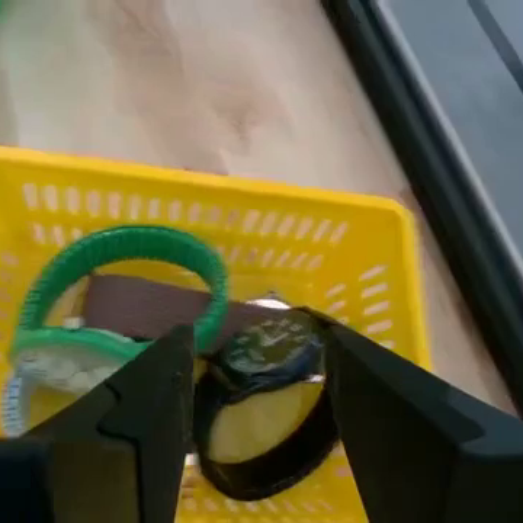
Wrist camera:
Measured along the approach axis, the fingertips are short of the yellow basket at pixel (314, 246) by 8.3 cm.
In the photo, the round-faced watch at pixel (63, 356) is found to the left of the gripper.
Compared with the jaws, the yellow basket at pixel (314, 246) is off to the right.
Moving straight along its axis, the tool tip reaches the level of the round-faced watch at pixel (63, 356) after 2.8 cm.
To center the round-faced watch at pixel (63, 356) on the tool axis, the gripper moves 5.7 cm left and 2.0 cm down.
